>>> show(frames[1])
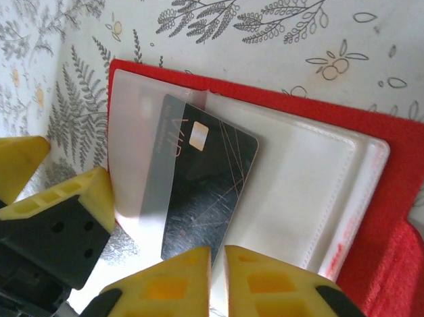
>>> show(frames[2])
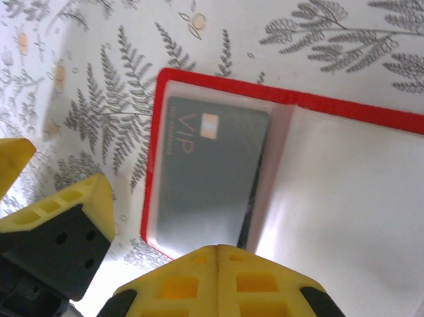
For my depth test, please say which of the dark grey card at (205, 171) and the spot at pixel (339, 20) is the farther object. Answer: dark grey card at (205, 171)
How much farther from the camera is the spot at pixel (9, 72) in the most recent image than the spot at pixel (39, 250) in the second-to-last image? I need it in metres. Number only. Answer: 0.109
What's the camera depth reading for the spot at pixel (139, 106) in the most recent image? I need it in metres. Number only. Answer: 0.158
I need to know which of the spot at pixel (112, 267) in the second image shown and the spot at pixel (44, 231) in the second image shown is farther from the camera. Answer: spot at pixel (112, 267) in the second image shown
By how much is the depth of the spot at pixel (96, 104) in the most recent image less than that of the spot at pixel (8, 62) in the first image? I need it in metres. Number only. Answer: 0.093
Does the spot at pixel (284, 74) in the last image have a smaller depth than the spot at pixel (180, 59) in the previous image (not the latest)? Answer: Yes
